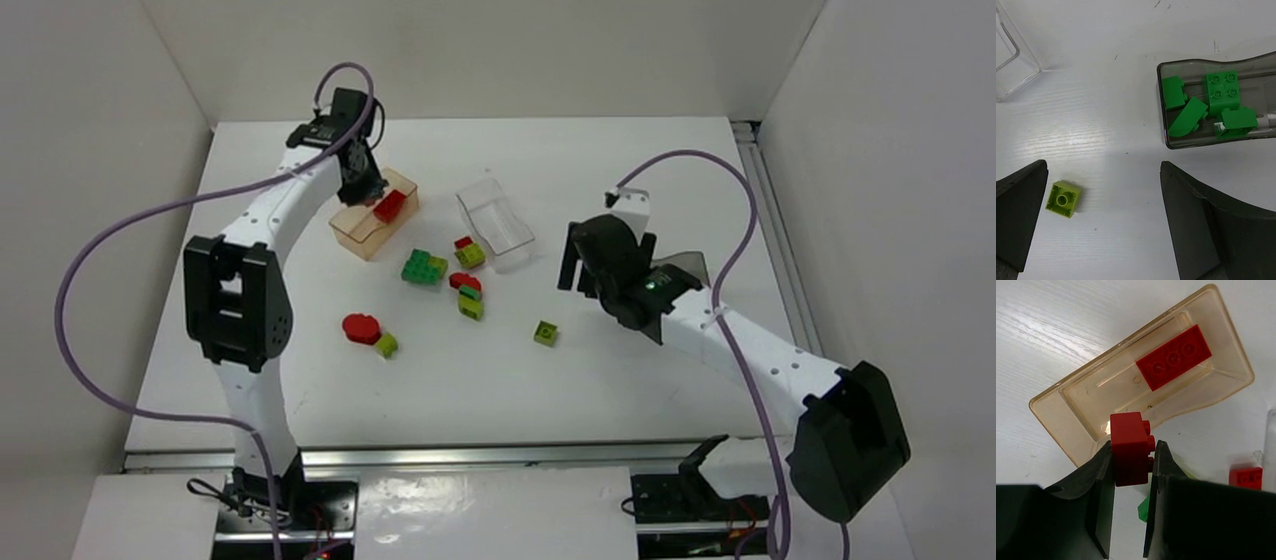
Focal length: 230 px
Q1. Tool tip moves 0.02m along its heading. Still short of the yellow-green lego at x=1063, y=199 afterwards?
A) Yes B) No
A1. A) Yes

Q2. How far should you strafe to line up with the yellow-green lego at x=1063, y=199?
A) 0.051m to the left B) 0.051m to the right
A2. A) 0.051m to the left

